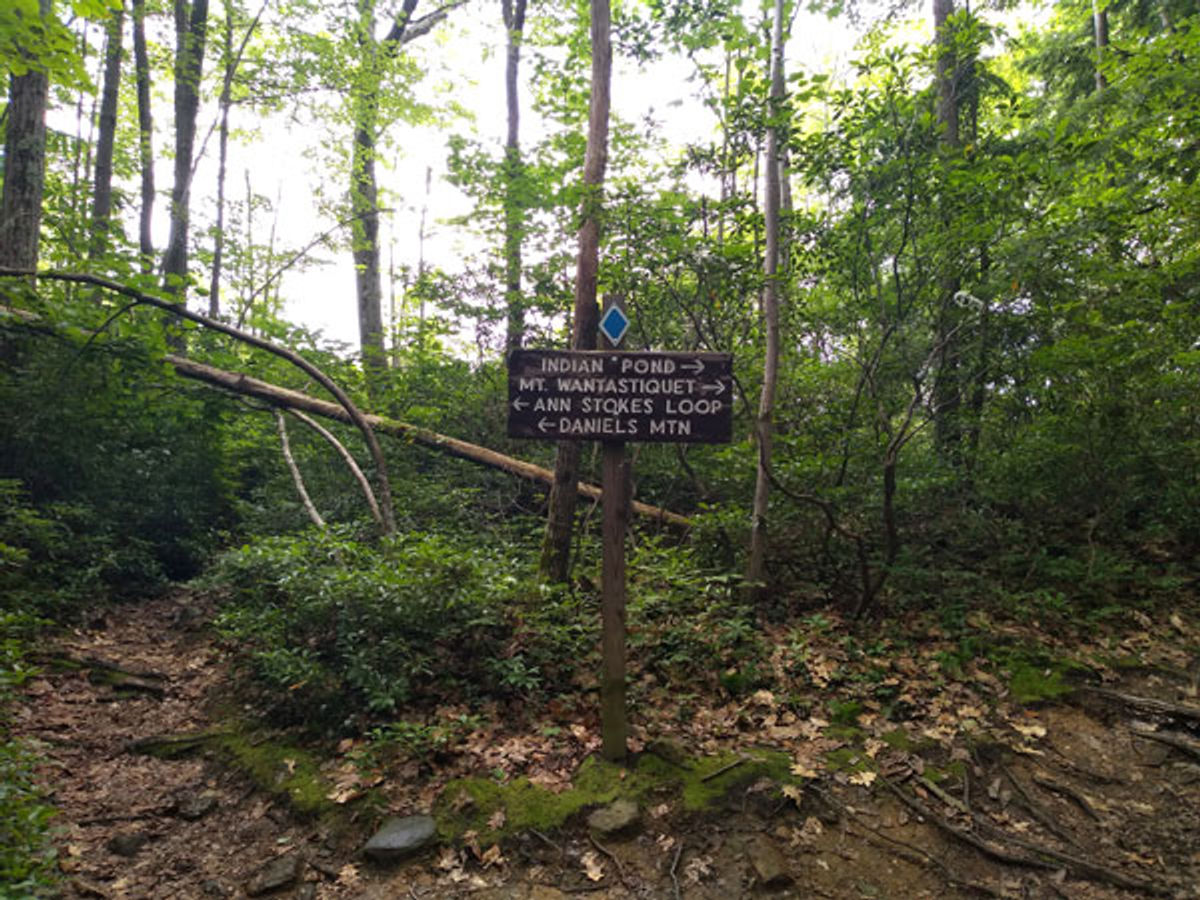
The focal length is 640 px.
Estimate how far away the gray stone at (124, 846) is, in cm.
393.2
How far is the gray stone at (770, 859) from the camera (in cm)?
362.5
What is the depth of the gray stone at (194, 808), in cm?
437.9
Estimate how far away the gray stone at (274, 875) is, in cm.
366.8
